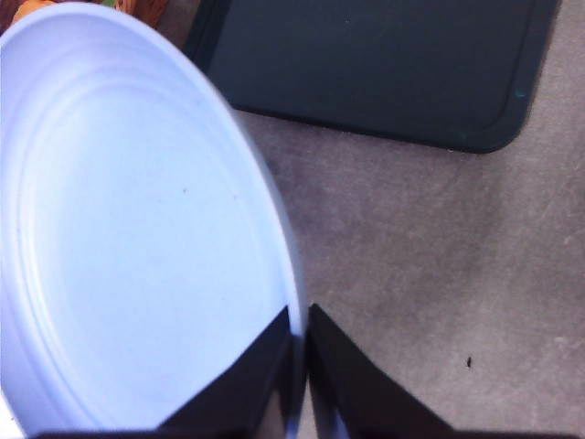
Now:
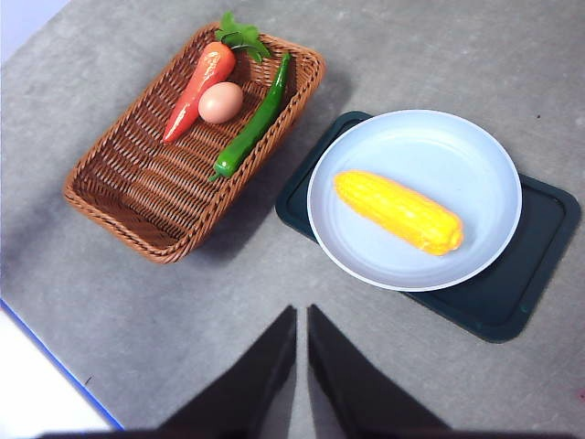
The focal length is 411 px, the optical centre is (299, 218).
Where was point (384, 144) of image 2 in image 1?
out of view
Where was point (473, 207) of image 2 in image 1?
out of view
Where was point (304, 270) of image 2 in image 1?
hidden
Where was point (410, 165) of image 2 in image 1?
out of view
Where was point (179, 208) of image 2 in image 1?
hidden
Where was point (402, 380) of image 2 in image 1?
[381, 238]
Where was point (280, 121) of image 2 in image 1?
out of view
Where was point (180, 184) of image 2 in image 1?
hidden
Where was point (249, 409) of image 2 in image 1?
on the gripper
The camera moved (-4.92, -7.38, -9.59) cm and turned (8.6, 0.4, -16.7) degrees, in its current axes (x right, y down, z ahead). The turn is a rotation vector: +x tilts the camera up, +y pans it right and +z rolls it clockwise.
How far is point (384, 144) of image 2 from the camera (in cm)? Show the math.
Match in image 1: out of view, so can't triangulate
Estimated depth ≈ 45.0 cm
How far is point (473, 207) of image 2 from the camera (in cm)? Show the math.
Match in image 1: out of view, so can't triangulate
Estimated depth ≈ 40.2 cm
